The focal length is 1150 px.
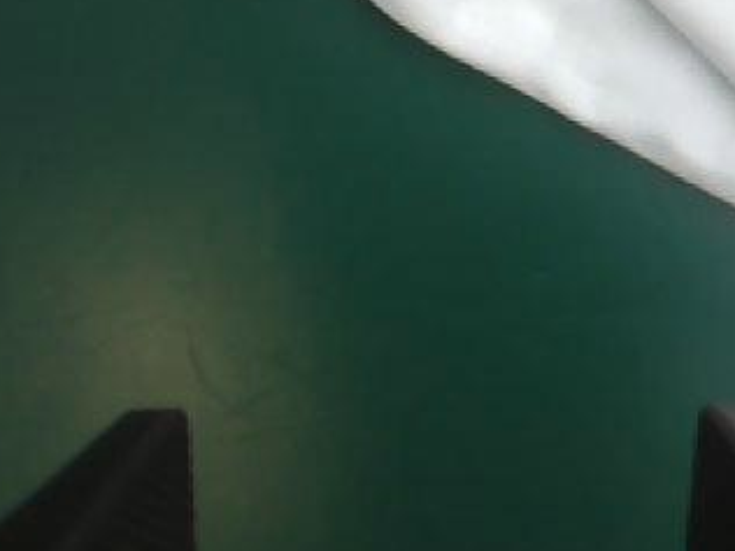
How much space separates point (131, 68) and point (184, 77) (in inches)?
0.50

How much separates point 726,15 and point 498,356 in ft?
0.28

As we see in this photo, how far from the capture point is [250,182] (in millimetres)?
257

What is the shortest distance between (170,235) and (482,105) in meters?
0.08

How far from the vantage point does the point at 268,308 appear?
26.0cm

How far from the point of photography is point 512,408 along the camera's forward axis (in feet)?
0.83

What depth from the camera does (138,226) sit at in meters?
0.26

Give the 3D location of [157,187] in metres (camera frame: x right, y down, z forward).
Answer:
(-0.047, -0.020, 0.262)

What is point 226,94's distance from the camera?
0.839 feet

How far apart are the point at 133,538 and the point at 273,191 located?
0.523 feet

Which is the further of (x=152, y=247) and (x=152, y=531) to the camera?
(x=152, y=247)

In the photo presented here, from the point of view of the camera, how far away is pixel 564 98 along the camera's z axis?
238 mm

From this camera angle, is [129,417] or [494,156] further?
[494,156]

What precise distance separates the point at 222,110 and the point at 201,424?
71mm

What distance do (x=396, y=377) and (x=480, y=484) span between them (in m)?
0.03

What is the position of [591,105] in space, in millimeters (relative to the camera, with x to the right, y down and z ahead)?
(47, -36, 237)

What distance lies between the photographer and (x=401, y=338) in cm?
25.5

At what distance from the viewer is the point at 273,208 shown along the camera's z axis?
25.7 centimetres

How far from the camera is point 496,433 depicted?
0.832ft

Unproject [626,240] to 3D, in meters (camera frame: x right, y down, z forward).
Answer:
(0.055, -0.007, 0.242)
